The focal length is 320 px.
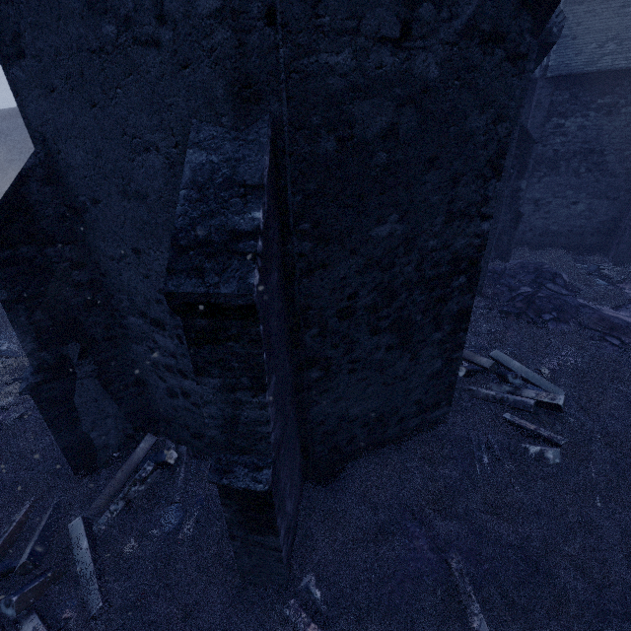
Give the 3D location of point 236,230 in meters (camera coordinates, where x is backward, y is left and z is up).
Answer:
(-2.33, 0.59, 0.63)

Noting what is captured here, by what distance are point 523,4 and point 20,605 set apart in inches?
327

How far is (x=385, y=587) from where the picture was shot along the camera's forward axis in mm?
3748

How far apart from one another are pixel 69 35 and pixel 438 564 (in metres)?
6.80

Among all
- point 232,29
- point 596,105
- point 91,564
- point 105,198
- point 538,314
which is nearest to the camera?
point 232,29

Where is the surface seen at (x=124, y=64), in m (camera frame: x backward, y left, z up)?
(-2.75, 1.66, 2.19)

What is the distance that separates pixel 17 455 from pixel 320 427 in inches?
220

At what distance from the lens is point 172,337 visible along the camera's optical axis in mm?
4277

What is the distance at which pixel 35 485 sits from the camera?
501cm

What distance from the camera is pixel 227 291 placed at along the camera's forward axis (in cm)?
220

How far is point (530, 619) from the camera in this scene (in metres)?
3.27

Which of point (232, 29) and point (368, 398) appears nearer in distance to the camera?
point (232, 29)

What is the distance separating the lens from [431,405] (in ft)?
18.2

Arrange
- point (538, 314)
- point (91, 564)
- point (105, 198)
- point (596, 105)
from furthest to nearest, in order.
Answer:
point (596, 105)
point (538, 314)
point (91, 564)
point (105, 198)

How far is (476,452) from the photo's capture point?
17.9ft

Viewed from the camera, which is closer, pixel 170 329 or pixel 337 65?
pixel 337 65

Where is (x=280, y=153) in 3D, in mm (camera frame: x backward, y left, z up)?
(-2783, 309, 1431)

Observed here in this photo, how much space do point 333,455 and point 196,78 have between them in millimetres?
4905

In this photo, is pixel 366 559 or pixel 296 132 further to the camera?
pixel 366 559

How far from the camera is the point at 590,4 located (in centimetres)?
1166

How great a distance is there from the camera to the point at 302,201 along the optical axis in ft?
10.00

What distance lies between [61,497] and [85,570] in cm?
142

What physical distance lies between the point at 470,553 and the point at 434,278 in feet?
12.4
